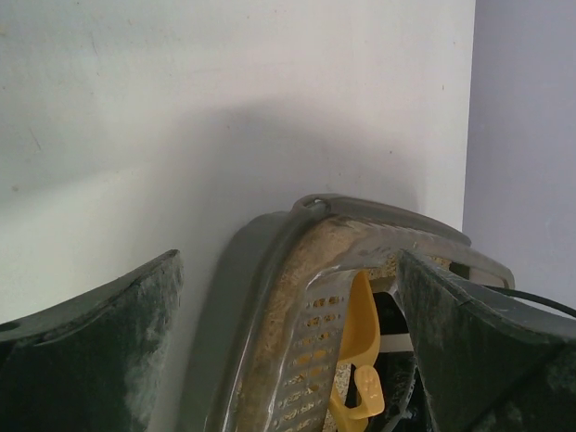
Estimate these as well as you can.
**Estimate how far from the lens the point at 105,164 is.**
It's roughly 6.6 in from the lens.

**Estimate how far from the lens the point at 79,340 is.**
It's roughly 3.1 in from the lens.

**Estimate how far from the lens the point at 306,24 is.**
It's roughly 9.7 in from the lens.

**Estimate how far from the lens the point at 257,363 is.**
It's roughly 6.7 in from the lens.

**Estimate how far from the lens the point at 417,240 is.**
It's roughly 9.8 in from the lens.

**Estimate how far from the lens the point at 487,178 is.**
It's roughly 23.6 in from the lens.

